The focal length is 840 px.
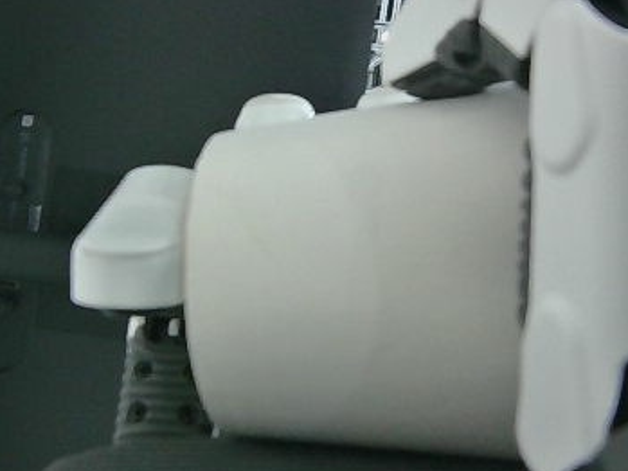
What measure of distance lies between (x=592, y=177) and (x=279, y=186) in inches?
1.77

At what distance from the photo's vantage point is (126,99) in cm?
61.9

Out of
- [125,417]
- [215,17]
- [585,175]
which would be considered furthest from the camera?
[215,17]

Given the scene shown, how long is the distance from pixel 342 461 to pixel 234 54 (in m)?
0.537

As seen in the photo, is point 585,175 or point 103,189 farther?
point 103,189

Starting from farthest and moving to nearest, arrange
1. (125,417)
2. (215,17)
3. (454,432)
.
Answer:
(215,17) > (125,417) > (454,432)

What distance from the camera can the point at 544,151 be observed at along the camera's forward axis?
8.3 centimetres

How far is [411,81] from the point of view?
113mm

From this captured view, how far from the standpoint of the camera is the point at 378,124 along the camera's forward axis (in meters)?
0.111

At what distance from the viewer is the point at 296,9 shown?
612 mm

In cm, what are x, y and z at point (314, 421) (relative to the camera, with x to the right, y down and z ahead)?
(0.0, 2.4, 11.0)

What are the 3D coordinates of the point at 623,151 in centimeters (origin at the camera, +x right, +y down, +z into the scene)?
(2.8, -0.8, 7.6)

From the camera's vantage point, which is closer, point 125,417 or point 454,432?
point 454,432

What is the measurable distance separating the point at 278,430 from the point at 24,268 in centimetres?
45.5

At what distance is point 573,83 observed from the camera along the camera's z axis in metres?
0.079

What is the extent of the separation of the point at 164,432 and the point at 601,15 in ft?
0.295

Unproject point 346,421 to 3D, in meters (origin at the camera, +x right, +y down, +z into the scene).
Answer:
(0.004, 0.024, 0.108)

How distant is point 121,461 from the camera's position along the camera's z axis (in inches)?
4.05

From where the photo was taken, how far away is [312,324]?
0.344 feet

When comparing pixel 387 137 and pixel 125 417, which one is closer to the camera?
pixel 387 137

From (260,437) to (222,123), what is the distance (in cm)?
51.7

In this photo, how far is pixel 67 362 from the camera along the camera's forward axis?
0.631 meters

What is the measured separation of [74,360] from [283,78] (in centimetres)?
26.3
